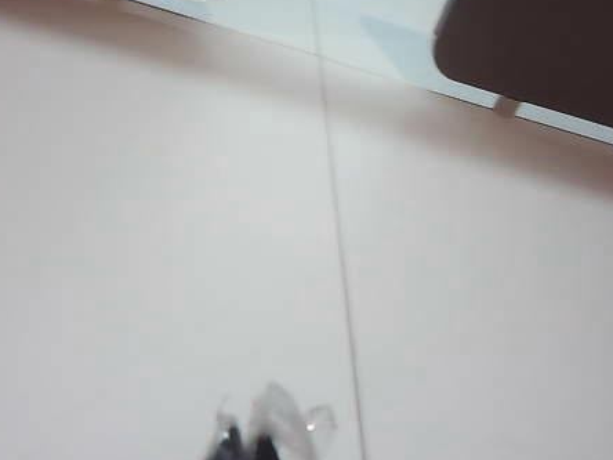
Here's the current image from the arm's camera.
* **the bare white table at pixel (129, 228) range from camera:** 328 millimetres.
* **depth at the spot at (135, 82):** 453 millimetres.
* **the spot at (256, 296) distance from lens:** 318 millimetres.
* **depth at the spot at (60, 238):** 307 millimetres.
